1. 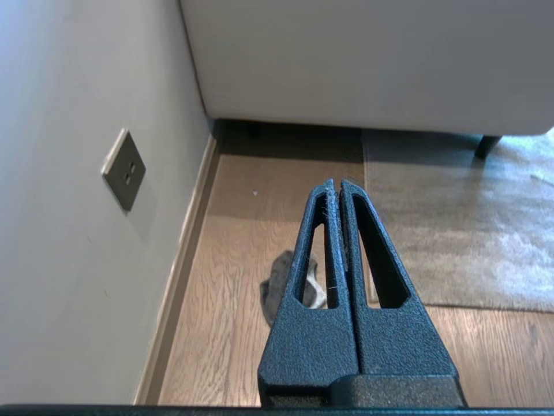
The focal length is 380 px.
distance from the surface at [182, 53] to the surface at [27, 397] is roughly 620 millimeters
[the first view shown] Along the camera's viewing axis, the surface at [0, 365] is 346 millimeters out.
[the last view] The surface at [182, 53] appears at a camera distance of 762 millimeters.
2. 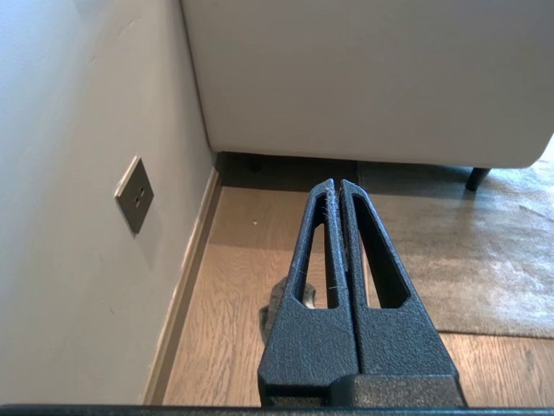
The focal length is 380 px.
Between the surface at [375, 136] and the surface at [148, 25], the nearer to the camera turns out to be the surface at [148, 25].
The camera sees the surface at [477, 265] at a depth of 904 millimeters.
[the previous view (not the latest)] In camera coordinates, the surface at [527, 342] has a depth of 740 millimeters.
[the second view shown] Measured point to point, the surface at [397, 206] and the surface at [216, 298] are 544 millimeters apart.
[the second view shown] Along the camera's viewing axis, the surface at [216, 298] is 867 millimeters out.
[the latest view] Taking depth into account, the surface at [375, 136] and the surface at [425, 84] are 167 millimeters apart.
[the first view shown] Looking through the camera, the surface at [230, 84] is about 848 millimeters away.
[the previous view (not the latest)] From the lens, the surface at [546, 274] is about 819 millimeters away.
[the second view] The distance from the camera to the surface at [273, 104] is 865 millimeters.
